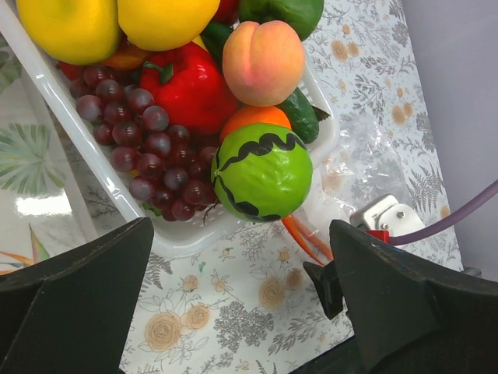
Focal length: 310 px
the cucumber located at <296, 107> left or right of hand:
Right
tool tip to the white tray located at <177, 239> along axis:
1.9 inches
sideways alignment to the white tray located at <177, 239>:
Left by 2.1 inches
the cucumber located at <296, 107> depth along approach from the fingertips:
7.9 inches
